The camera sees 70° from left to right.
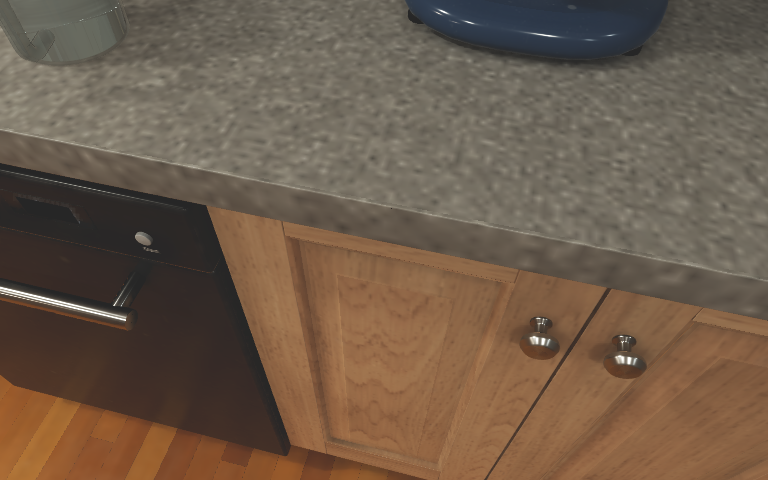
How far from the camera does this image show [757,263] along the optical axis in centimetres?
33.8

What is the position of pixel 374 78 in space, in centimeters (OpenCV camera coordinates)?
(-0.8, -13.0, 44.2)

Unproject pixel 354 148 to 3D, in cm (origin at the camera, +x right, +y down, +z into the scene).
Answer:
(-2.1, -6.5, 39.2)

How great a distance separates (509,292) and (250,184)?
9.35 inches

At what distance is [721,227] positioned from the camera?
35.5 cm

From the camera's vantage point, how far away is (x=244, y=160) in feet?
1.253

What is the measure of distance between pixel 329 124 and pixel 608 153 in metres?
0.204

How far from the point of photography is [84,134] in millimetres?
394

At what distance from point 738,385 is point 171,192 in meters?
0.519

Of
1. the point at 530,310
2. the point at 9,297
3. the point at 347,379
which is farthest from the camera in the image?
the point at 347,379

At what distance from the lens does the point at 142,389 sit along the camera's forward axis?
91.2cm

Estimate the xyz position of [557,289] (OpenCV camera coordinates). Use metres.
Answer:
(0.143, 0.041, 0.452)

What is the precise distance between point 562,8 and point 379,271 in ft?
0.884

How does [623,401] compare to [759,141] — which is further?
[623,401]

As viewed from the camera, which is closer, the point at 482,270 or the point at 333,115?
the point at 333,115

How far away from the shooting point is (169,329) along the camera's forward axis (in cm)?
68.3

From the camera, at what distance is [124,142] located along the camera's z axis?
0.390 meters

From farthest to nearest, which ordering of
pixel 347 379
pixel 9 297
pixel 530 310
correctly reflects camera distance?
pixel 347 379 → pixel 9 297 → pixel 530 310

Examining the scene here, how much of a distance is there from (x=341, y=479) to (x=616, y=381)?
736 millimetres

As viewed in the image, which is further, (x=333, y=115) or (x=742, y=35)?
(x=742, y=35)

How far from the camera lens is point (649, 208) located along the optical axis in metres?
0.364

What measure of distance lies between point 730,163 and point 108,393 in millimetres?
1002

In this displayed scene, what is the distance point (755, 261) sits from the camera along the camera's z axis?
0.339 metres
